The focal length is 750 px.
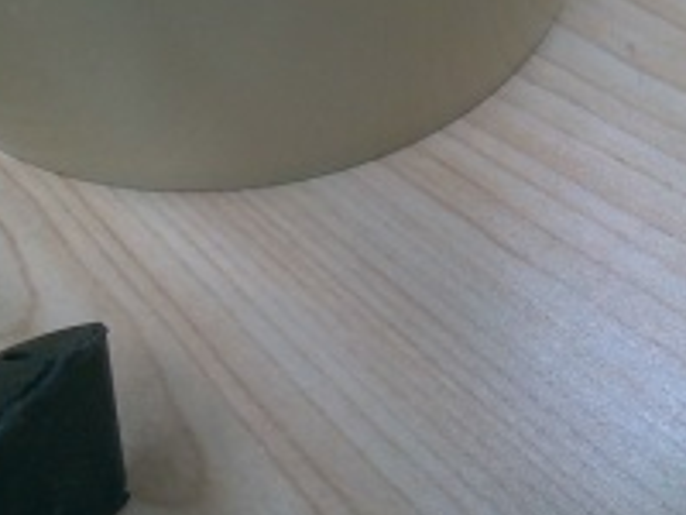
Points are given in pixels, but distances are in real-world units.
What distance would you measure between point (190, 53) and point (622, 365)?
7.1cm

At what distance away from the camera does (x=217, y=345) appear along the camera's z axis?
10.7 cm

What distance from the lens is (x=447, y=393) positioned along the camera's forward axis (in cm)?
10.1

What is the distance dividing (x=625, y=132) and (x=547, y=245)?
0.027m

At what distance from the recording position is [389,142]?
0.119 metres

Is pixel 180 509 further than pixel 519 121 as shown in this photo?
No

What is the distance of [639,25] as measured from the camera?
0.437 feet

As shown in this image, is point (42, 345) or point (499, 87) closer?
point (42, 345)

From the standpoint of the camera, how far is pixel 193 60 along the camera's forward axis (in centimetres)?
9.6

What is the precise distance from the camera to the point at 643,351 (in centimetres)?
10.2

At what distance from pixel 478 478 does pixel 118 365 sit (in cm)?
5.2

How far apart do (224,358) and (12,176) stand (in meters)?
0.049

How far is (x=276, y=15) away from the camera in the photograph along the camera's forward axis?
0.301 feet

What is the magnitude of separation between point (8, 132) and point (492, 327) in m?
0.078

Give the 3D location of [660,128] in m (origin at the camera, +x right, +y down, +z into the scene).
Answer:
(0.053, -0.021, 0.121)

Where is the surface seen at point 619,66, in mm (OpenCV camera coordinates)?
(48, -33, 129)

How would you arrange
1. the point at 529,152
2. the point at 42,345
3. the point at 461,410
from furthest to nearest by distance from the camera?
the point at 529,152, the point at 461,410, the point at 42,345

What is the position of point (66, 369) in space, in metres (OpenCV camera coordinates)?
(-0.027, 0.011, 0.074)

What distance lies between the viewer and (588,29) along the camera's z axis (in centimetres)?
13.3

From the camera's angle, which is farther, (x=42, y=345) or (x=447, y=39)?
(x=447, y=39)

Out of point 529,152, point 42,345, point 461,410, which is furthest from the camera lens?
point 529,152

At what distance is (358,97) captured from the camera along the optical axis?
0.108 meters
